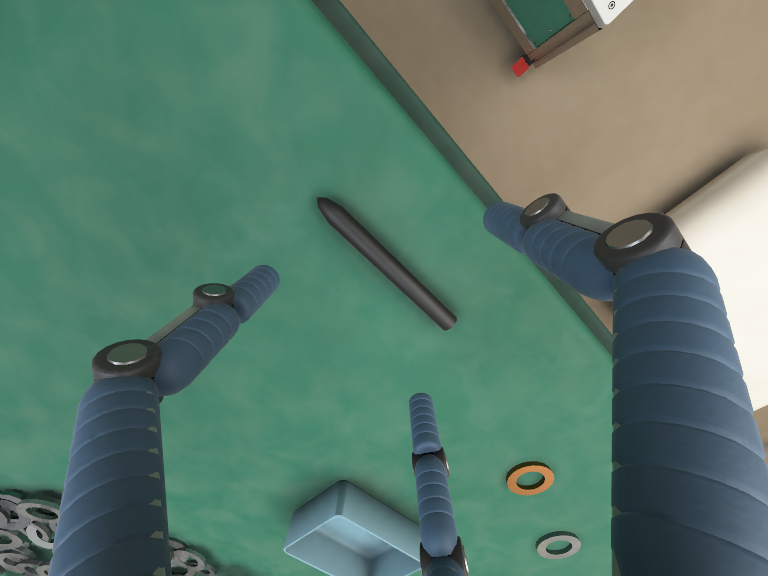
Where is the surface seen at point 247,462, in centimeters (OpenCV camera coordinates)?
(-15.4, 19.6, 32.9)

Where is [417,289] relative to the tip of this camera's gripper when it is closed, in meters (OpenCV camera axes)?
(0.020, -0.010, 0.058)

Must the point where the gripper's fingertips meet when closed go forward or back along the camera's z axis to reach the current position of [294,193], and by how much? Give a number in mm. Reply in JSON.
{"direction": "forward", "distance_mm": 45}

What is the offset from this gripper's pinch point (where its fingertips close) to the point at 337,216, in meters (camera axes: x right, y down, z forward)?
(-0.038, -0.061, 0.036)

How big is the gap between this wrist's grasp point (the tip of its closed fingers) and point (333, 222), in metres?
0.080

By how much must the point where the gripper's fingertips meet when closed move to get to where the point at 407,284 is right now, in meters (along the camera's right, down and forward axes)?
(0.012, -0.014, 0.056)

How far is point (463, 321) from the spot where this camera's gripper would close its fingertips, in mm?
109

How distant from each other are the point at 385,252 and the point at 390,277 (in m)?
0.019

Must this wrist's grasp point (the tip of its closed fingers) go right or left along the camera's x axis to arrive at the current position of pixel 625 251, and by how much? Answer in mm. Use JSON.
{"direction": "right", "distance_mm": 46}

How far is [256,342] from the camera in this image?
0.264 metres

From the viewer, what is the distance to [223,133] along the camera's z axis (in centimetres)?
19.6

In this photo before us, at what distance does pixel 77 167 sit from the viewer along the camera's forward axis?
20.6 cm

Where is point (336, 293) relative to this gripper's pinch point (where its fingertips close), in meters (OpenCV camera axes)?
(-0.045, -0.007, 0.077)

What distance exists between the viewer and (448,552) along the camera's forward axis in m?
0.119

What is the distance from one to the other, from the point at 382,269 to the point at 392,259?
0.011 m

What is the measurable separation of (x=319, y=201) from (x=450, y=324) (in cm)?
13.7

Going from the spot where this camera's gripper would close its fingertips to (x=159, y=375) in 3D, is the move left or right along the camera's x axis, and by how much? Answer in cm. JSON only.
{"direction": "left", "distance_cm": 6.9}

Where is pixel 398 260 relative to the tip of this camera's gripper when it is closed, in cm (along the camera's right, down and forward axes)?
(0.6, -3.2, 5.8)

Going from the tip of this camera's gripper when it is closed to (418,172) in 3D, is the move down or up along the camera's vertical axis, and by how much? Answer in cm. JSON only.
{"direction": "up", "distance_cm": 9.2}

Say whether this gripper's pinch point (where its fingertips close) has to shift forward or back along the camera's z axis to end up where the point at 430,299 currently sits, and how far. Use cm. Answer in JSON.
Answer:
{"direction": "forward", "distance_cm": 6.3}
